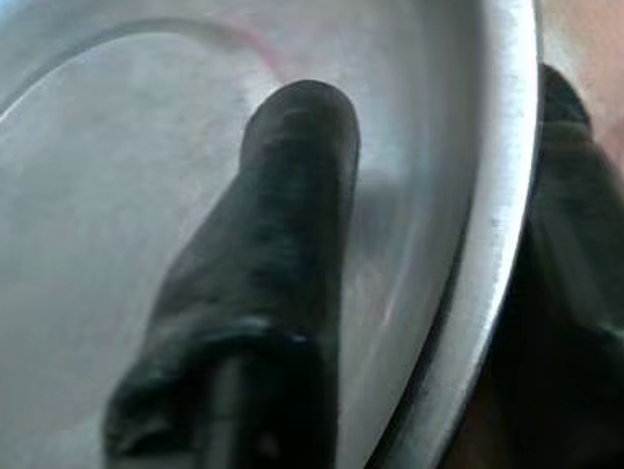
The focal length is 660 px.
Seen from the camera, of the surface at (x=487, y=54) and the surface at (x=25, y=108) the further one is the surface at (x=25, y=108).
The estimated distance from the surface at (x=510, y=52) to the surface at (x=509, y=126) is 0.9 cm.
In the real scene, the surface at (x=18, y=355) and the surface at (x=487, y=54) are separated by 10.2 cm, point to point.
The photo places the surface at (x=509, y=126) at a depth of 6.3 cm.
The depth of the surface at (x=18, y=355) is 12.8 cm.
